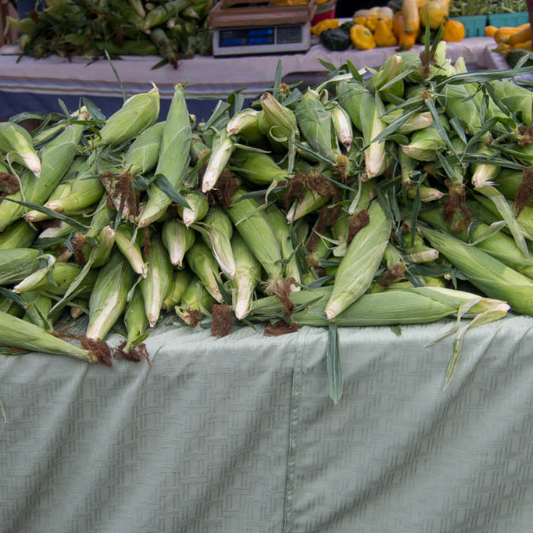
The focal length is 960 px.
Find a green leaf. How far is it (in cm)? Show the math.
Position in the image: (334, 364)
Edges: (332, 322), (336, 404)
Span in pixels = sqrt((336 - 332)**2 + (404 - 322)**2) = 82 px
Actual span ~ 9.7 cm
Distance from the camera = focal length * actual span / span in pixels = 960 * 9.7 / 82 = 113.6 cm
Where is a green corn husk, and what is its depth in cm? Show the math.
Position in the image: (384, 305)
Edges: (252, 310), (507, 305)
Span in pixels = sqrt((507 - 252)**2 + (310 - 305)**2) = 255 px
Actual span ~ 30.7 cm
Distance from the camera = focal length * actual span / span in pixels = 960 * 30.7 / 255 = 115.6 cm
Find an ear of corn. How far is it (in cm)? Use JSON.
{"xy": [499, 277], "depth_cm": 117.8}
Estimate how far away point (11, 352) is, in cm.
113.2
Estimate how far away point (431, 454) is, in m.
1.173
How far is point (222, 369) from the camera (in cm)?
114.0
